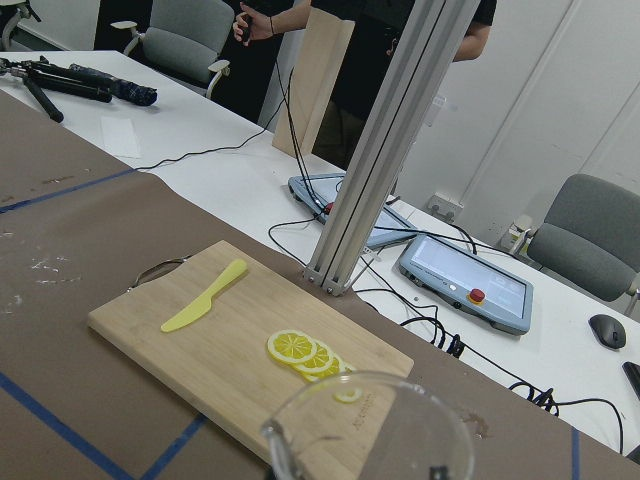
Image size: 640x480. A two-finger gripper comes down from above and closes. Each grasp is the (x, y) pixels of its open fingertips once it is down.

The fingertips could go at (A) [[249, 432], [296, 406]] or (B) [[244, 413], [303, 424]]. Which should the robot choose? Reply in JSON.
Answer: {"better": "B", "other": "slips"}

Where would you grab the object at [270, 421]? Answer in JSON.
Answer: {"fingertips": [[257, 413], [286, 428]]}

